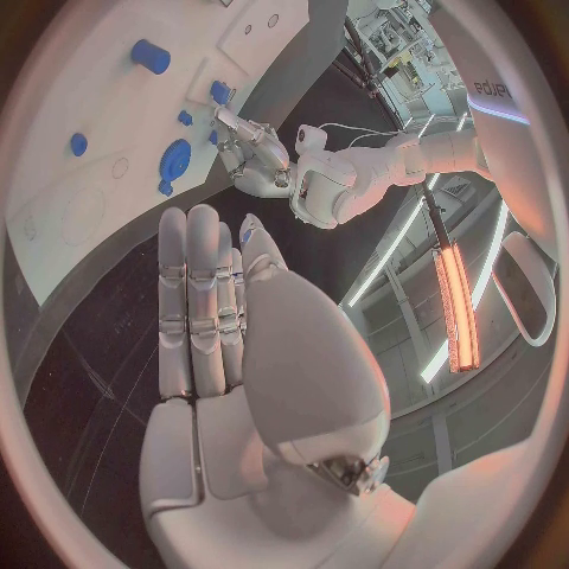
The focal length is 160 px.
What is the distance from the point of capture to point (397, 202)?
1175mm

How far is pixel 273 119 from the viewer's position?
45.3 centimetres

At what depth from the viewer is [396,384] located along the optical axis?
2003 mm

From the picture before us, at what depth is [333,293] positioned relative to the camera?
4.596 ft

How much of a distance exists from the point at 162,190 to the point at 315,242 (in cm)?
117.4

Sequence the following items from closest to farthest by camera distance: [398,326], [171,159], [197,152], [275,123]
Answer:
[171,159]
[197,152]
[275,123]
[398,326]

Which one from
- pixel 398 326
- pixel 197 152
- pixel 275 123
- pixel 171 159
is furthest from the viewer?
pixel 398 326

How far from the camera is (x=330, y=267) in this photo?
4.376 feet

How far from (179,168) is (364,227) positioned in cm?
138.8

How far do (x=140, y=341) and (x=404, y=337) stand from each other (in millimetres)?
3345

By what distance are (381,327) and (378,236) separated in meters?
1.940

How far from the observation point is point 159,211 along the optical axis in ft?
0.871

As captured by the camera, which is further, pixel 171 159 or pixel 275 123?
pixel 275 123

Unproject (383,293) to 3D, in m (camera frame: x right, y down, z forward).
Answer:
(1.999, 0.144, 2.678)

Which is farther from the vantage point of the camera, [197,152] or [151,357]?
[151,357]

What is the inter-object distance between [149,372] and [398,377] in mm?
3100

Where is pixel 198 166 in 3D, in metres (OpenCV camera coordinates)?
(-0.180, -0.212, 0.297)

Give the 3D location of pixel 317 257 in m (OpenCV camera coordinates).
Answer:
(0.320, -0.175, 1.307)

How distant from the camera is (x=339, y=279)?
1.369 m

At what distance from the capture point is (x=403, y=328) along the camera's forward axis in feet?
7.496

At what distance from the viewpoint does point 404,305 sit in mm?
2059

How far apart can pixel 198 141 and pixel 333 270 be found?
1.281 metres

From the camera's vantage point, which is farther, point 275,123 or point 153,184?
point 275,123
